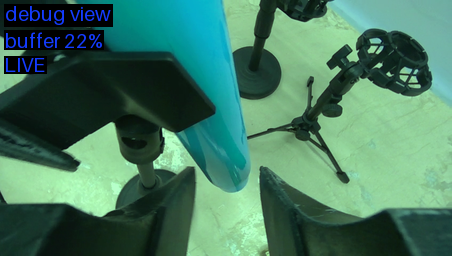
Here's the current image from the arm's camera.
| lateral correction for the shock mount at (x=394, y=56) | right 17.9 centimetres |
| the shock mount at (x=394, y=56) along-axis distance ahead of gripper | 14.5 centimetres |
